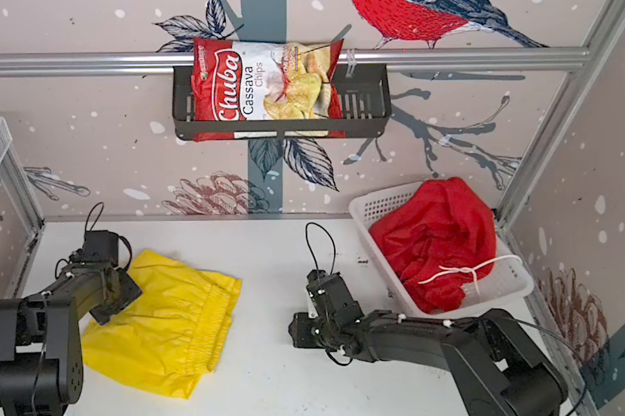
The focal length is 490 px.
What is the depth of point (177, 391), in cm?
91.1
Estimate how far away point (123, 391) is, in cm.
93.6
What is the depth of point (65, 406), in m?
0.574
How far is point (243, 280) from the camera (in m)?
1.121
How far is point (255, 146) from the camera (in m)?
1.154
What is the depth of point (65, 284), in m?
0.676
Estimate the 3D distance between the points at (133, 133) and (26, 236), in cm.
42.7
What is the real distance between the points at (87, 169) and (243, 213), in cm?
40.2
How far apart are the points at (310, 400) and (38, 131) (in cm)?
82.8
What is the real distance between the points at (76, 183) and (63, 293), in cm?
65.7
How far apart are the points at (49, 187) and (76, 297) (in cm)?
68.5
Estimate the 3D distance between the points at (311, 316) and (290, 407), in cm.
17.3
